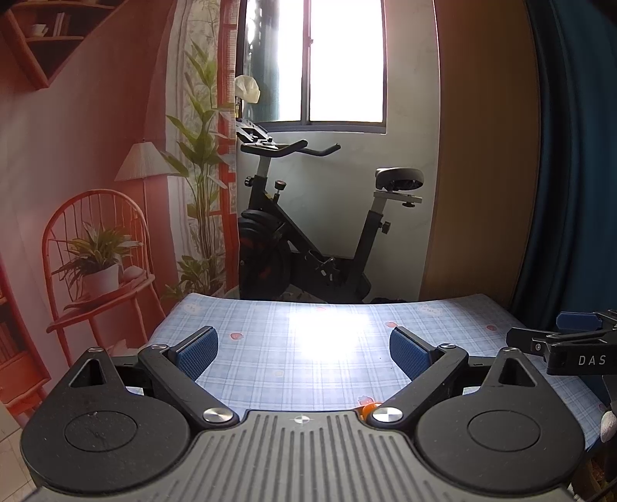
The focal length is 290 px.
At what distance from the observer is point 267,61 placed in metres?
1.52

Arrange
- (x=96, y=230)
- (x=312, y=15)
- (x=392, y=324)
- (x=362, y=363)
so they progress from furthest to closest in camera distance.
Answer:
(x=312, y=15) > (x=96, y=230) > (x=392, y=324) > (x=362, y=363)

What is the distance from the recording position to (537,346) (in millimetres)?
153

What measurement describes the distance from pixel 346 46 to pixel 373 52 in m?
0.16

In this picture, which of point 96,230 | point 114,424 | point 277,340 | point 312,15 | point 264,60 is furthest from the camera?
point 264,60

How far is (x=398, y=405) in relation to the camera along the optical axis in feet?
0.21

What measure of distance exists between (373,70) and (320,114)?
16.64 inches

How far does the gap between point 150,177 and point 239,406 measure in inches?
31.71

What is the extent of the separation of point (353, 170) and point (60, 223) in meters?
1.31

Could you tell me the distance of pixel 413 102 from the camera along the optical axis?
4.008 ft

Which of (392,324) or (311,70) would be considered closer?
(392,324)

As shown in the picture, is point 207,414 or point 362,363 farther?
point 362,363

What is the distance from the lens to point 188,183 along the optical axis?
1.03 m

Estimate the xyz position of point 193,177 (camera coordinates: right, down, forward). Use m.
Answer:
(-0.425, -0.333, 1.048)

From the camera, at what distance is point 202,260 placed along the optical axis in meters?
1.18

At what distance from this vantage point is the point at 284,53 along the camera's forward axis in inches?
57.98

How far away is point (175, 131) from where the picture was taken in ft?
2.98

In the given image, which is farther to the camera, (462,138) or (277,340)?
(462,138)

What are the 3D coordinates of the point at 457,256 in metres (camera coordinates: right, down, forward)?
(0.467, -0.014, 0.776)

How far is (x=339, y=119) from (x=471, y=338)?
4.537 ft

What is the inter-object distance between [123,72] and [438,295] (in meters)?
1.24

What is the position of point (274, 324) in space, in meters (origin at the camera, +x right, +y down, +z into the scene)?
(-0.062, 0.142, 0.646)

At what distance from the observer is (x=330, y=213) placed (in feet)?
5.13
